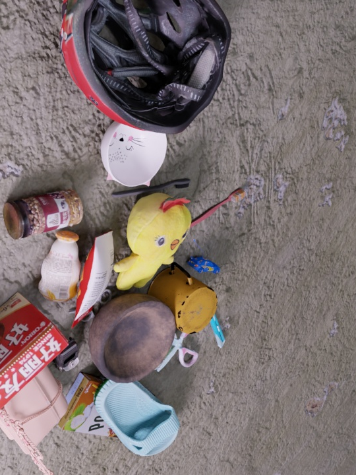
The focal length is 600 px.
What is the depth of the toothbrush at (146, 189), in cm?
104.1
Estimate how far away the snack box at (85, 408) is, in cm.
115.0
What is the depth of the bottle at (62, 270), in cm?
94.8
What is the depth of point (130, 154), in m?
0.928
